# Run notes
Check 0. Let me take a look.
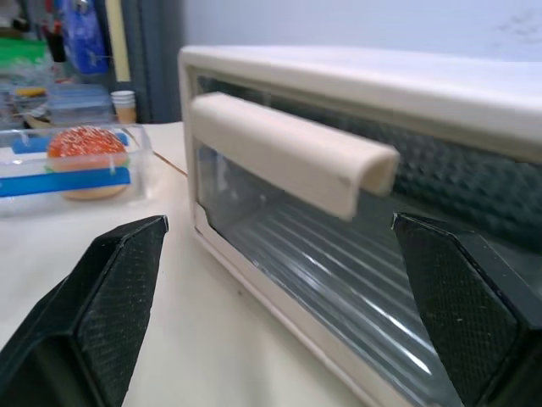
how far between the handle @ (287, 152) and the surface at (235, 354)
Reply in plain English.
The handle @ (287, 152) and the surface at (235, 354) sit about 15.7 cm from each other.
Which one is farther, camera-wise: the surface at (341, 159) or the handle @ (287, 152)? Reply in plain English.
Between the surface at (341, 159) and the handle @ (287, 152), the object deeper in the scene is the handle @ (287, 152).
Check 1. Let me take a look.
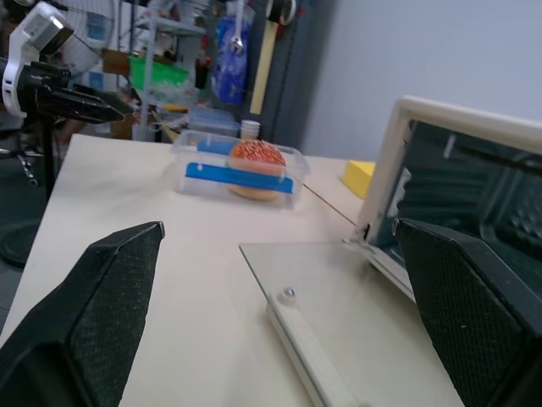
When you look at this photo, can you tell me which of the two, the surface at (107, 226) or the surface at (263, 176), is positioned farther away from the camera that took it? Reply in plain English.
Seen from the camera, of the surface at (107, 226) and the surface at (263, 176) the further one is the surface at (263, 176).
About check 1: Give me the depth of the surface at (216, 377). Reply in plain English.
Along the camera's viewing axis, the surface at (216, 377) is 21.7 cm out.
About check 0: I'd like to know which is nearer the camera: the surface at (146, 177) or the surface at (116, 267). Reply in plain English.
For the surface at (146, 177) versus the surface at (116, 267), closer to the camera is the surface at (116, 267).
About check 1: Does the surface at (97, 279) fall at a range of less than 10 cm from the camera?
yes
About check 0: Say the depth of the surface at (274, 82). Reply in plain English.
The camera sees the surface at (274, 82) at a depth of 19.6 cm.
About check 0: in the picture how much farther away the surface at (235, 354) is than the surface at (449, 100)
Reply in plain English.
From the camera, the surface at (235, 354) is more distant than the surface at (449, 100) by 10.7 cm.
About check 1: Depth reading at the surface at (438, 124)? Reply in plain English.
The surface at (438, 124) has a depth from the camera of 29.3 cm.
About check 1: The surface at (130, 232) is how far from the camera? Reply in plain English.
The range from the camera to the surface at (130, 232) is 8.3 cm.
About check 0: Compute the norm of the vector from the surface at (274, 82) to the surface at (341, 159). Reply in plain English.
The distance separating the surface at (274, 82) and the surface at (341, 159) is roughly 9.0 cm.
